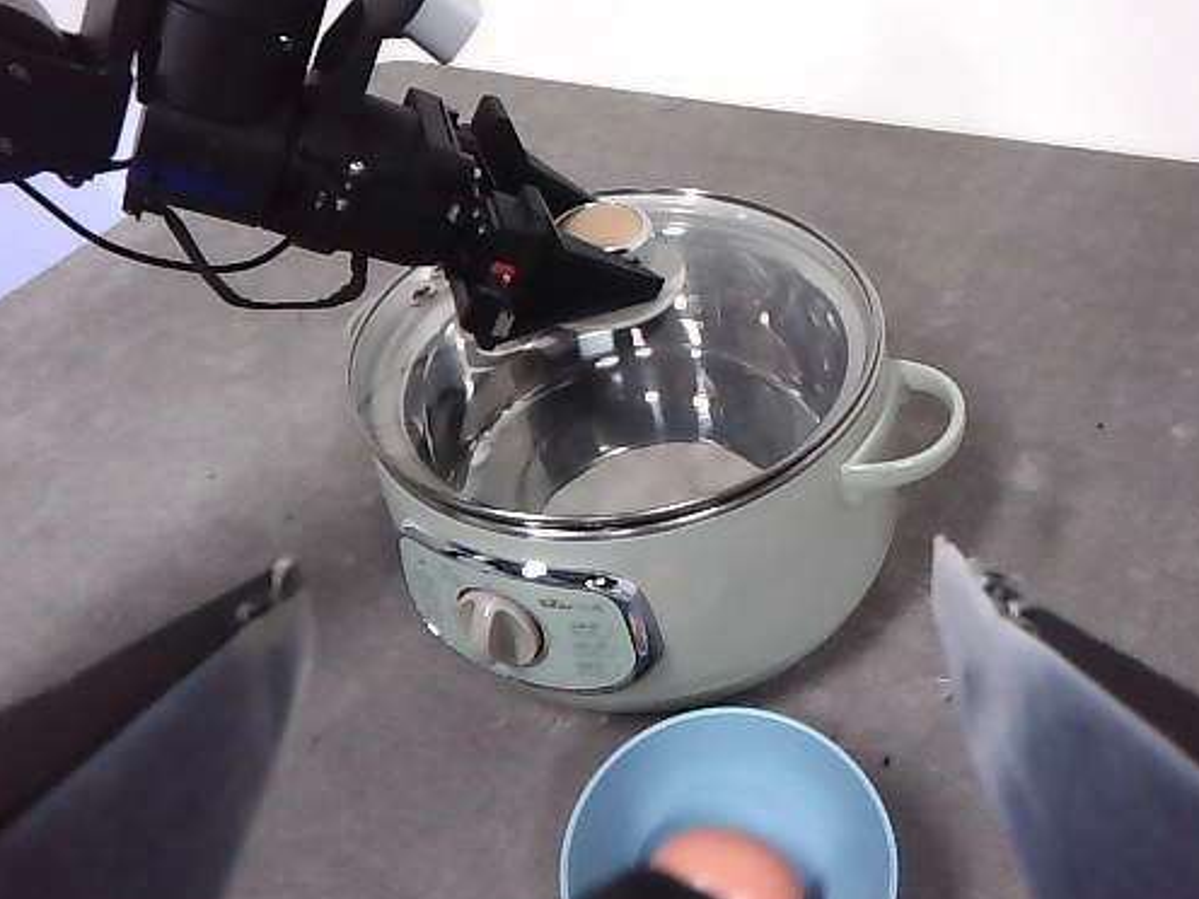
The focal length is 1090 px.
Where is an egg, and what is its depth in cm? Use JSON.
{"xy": [728, 885], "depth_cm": 39.6}
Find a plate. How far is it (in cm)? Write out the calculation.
Position in the image: (636, 810)
Edge pixels: (586, 787), (897, 876)
Size in the image = sqrt((897 - 586)**2 + (876 - 787)**2) = 323 px
Actual size ~ 11.7 cm
Distance from the camera = focal length * actual size / size in the image = 1090 * 11.7 / 323 = 39.5 cm
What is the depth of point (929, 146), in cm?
82.7
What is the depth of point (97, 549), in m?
0.63
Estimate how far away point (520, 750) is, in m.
0.49
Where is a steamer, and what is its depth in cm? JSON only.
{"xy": [733, 557], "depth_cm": 41.4}
